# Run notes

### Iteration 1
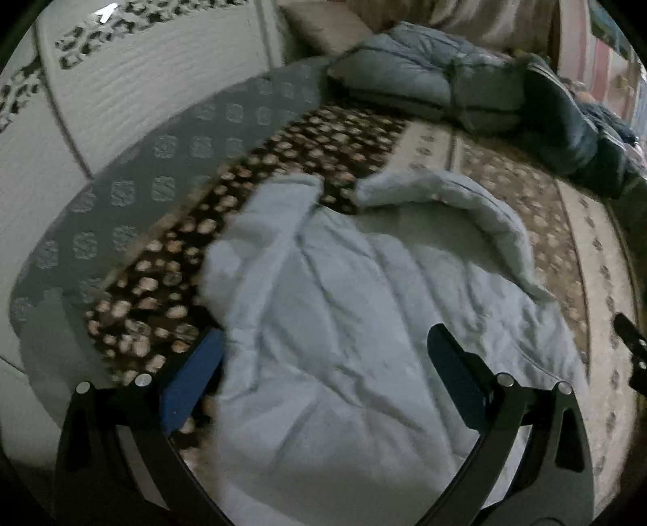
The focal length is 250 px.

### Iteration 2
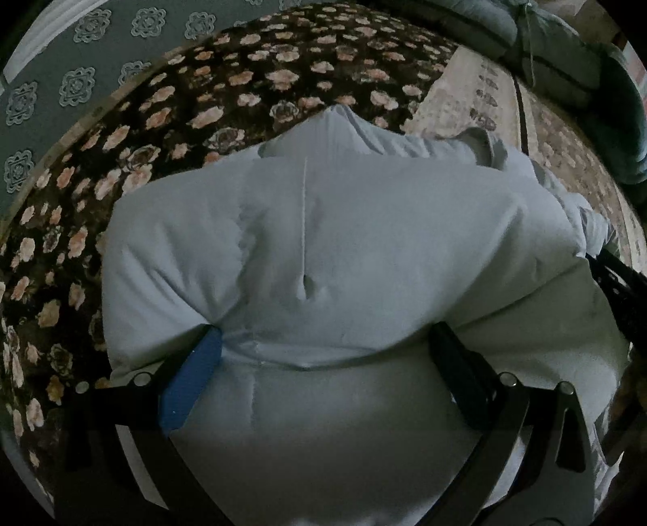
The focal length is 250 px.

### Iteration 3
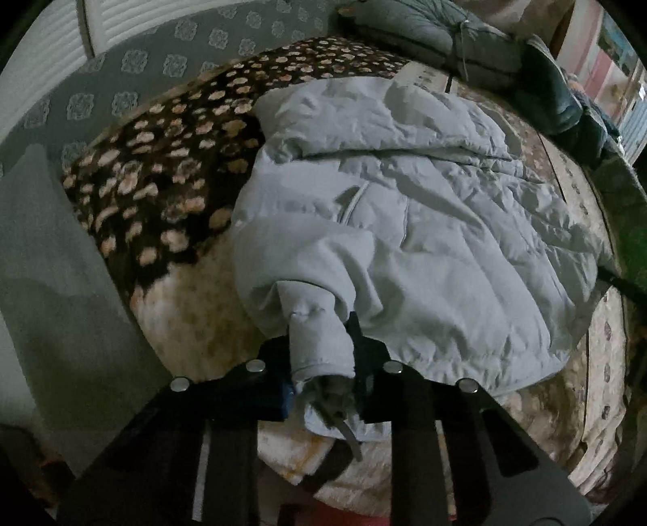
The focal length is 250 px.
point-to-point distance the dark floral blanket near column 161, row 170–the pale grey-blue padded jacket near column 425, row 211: 0.381 meters
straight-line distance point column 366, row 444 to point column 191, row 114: 0.619 meters
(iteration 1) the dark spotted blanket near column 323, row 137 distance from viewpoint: 0.800 meters
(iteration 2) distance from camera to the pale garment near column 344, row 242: 0.096 meters
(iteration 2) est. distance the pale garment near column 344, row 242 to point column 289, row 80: 0.303 meters
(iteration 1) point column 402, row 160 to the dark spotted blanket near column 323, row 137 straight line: 0.298 meters
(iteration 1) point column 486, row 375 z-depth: 0.066 meters
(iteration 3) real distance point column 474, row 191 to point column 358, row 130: 0.187 meters
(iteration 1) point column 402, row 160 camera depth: 0.670 meters
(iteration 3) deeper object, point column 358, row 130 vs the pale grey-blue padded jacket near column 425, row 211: Point column 358, row 130
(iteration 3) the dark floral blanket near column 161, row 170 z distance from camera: 0.319 meters
